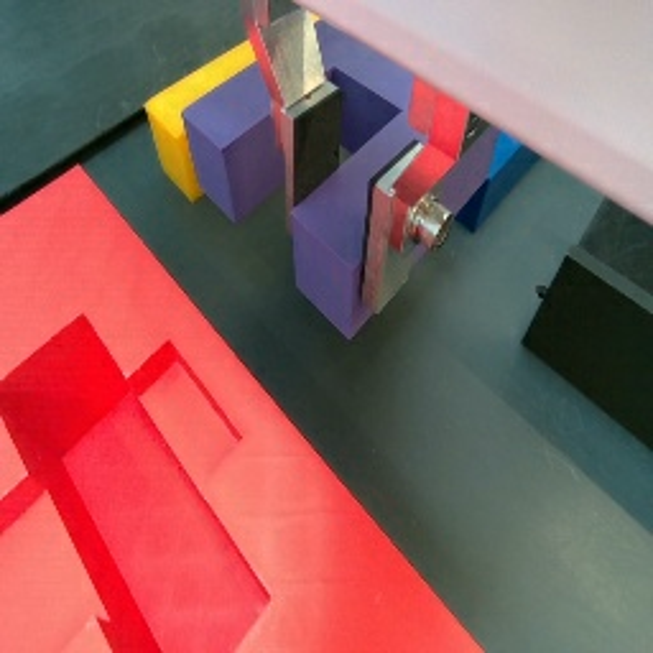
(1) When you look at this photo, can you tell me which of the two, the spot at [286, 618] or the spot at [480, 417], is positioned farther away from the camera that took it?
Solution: The spot at [480, 417]
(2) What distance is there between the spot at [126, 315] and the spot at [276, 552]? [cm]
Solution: 8.5 cm
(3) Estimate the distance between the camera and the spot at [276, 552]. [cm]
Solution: 10.9 cm
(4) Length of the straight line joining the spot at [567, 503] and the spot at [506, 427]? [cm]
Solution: 3.2 cm
